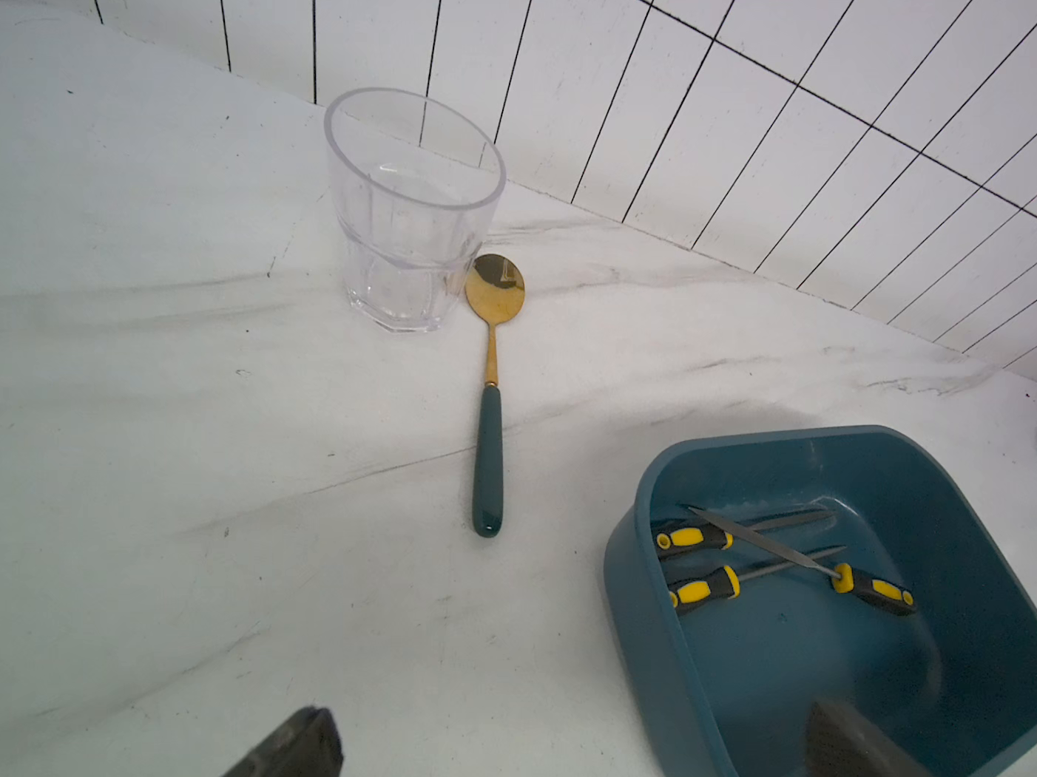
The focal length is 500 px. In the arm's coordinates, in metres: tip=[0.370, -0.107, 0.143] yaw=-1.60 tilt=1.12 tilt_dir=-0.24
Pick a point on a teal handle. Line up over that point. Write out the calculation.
Teal handle: at (490, 412)
Going straight down, the gripper lands at: (426, 768)
Gap right in the image ≈ 0.010 m
Gap up in the image ≈ 0.157 m
Image right, in the arm's axes = (cos(yaw), sin(yaw)) = (cos(-1.60), sin(-1.60)) = (-0.029, -1.000)
Image up, in the arm's axes = (-sin(yaw), cos(yaw)) = (1.000, -0.029)
Move = gap right · image right + gap up · image up = 0.010 · (-0.029, -1.000) + 0.157 · (1.000, -0.029) = (0.157, -0.015) m
Target = tip + move = (0.370, -0.107) + (0.157, -0.015) = (0.527, -0.122) m
Distance to move = √(0.157² + (-0.015)²) = 0.158 m
Lined up before moving (within 0.02 m)? 0.158 ≥ 0.02, so no
